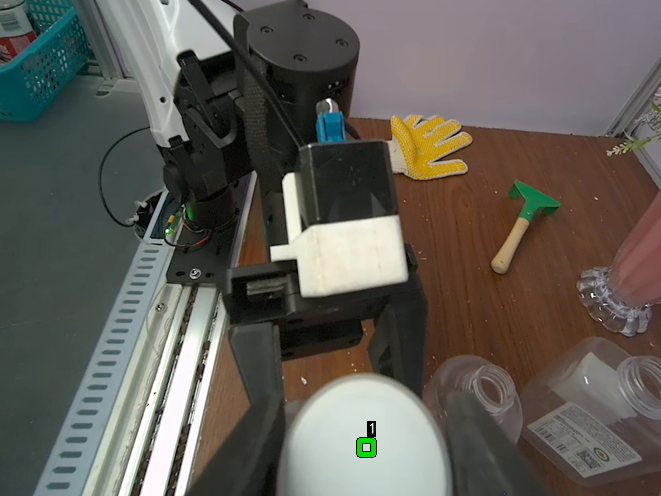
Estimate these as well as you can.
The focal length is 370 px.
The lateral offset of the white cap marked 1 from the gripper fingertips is 0.1 inches right.
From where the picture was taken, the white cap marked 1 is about 3.0 inches away.
